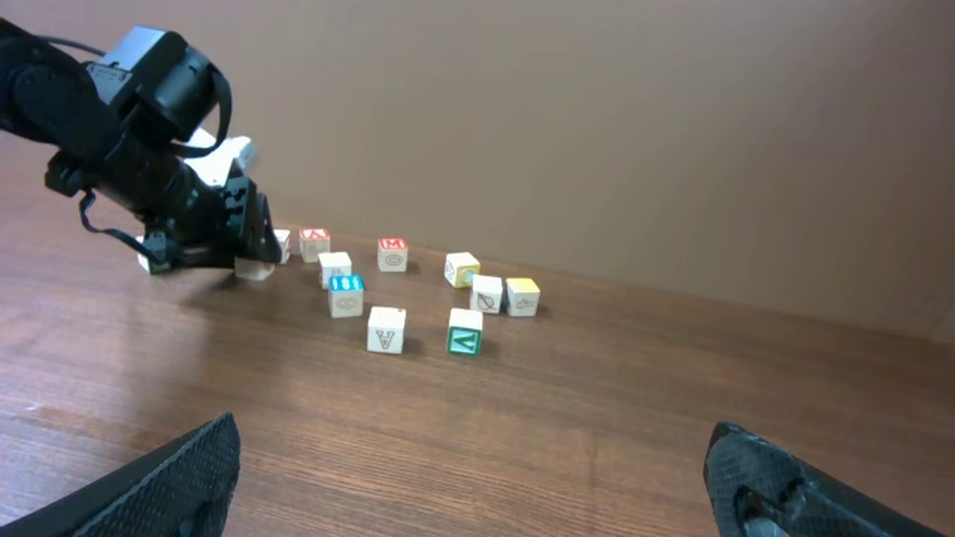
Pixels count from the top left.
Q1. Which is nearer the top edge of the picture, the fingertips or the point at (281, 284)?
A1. the point at (281, 284)

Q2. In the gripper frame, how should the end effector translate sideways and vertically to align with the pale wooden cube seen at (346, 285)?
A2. left 12.4 cm, then down 14.0 cm

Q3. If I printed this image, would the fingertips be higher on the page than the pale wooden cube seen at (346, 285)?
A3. no

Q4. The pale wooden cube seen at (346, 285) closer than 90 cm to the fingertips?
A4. yes

